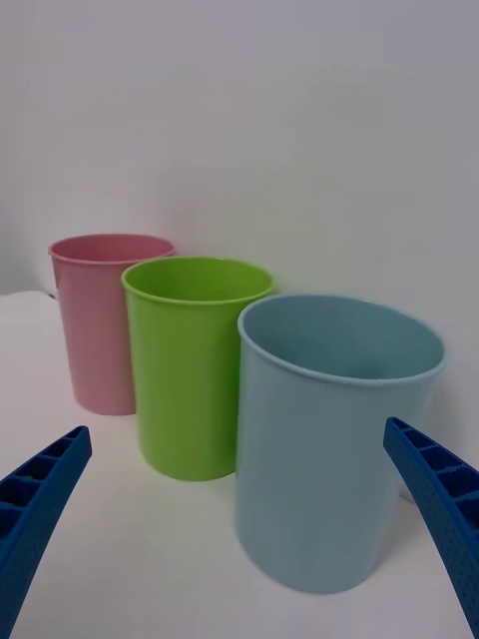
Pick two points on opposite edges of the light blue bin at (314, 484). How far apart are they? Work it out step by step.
Physical size ≈ 26.4 cm
Opposite edges: (337, 591), (342, 297)
Apparent size = √((342 - 337)² + (591 - 297)²) = 294 px
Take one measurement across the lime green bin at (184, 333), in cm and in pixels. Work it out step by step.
Physical size ≈ 26.7 cm
Opposite edges: (197, 257), (197, 479)
Apparent size = 479 - 257 = 222 px
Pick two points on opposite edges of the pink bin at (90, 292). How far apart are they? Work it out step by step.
Physical size ≈ 26.4 cm
Opposite edges: (111, 234), (111, 414)
Apparent size = 414 - 234 = 180 px
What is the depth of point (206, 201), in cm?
52.1
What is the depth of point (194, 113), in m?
0.49
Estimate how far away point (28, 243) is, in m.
0.93
